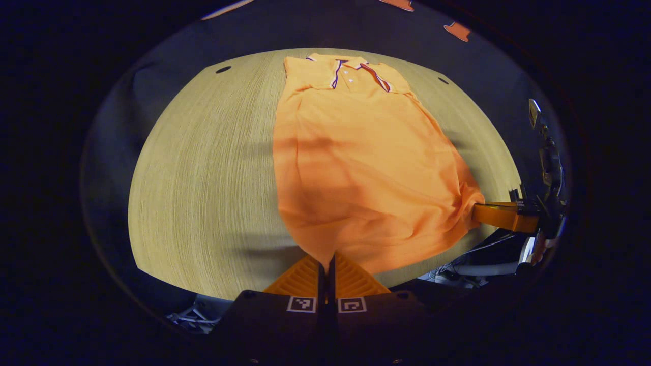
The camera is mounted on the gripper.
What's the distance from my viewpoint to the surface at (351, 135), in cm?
21.9
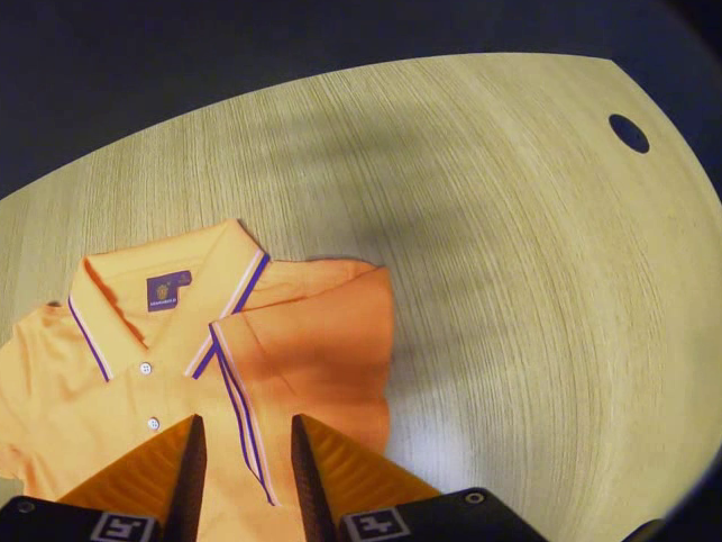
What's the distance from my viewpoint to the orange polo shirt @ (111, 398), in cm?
20.3
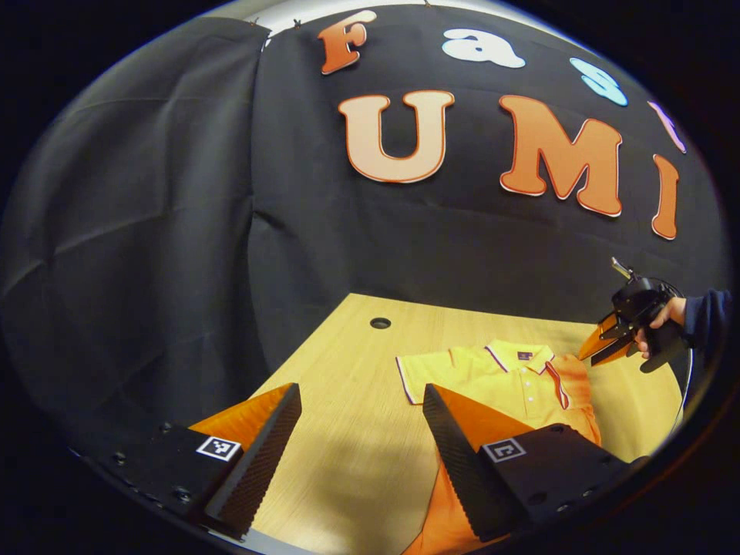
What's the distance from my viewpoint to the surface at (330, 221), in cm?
70.5
